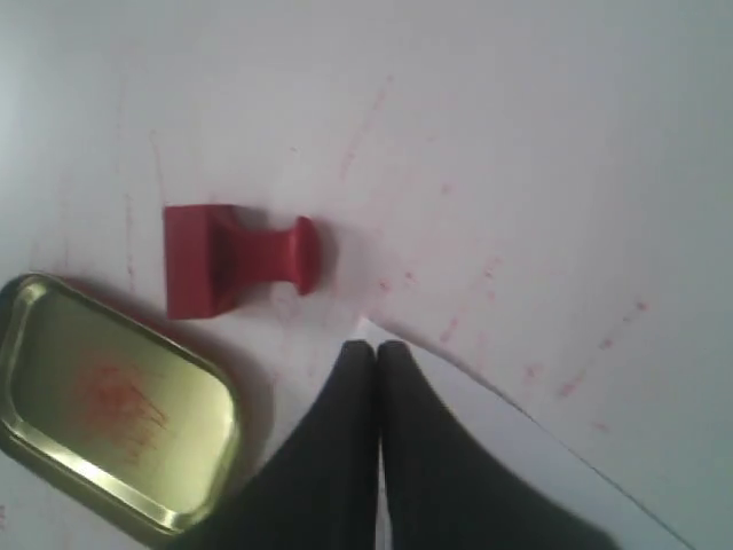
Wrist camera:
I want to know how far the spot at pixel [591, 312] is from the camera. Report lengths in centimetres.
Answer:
approximately 17.1 cm
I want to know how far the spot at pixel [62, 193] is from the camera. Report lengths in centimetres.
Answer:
approximately 23.4 cm
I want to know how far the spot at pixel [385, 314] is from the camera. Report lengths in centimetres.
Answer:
approximately 19.2 cm
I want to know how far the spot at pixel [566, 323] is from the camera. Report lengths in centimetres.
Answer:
approximately 17.3 cm
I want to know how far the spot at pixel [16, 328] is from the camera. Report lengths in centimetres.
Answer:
approximately 24.2 cm
